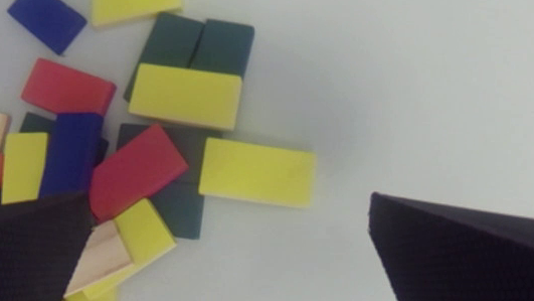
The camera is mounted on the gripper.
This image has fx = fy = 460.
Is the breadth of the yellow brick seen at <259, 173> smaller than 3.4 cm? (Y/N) Y
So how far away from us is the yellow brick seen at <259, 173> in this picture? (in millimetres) The camera is separated from the yellow brick seen at <259, 173> by 168 mm.
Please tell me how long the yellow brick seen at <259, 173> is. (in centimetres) Physically, the yellow brick seen at <259, 173> is about 4.1 cm in length.
